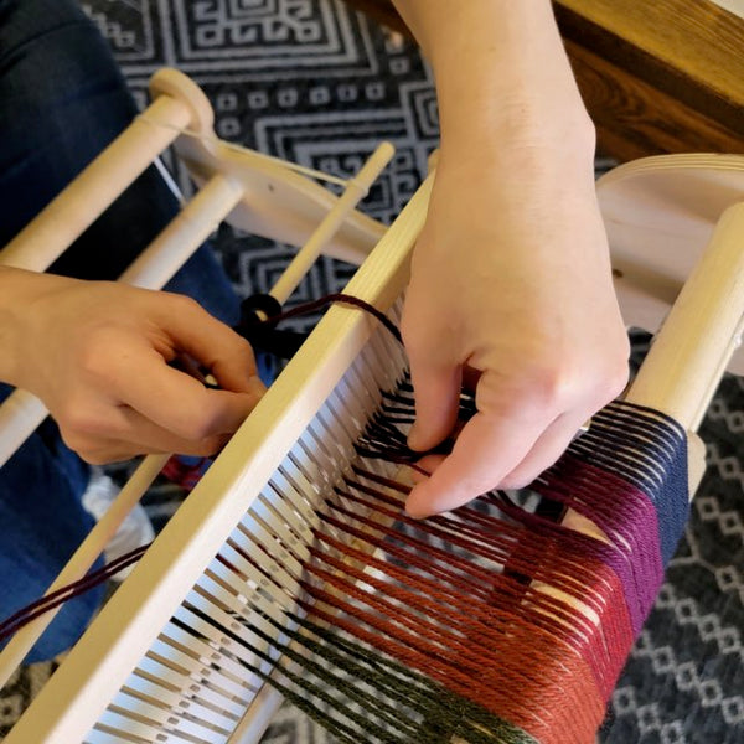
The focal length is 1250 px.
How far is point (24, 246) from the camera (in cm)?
61.2
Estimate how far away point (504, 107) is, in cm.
45.2
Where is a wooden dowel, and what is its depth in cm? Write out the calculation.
Pixel: (332, 222)
Endpoints: (275, 298), (389, 144)
Size in pixels = √((389 − 275)² + (298 − 144)²) = 192 px
Real size ≈ 10.5 cm
Distance = focal length × real size / size in pixels = 1250 × 10.5 / 192 = 68.4 cm
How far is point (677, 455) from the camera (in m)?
0.53
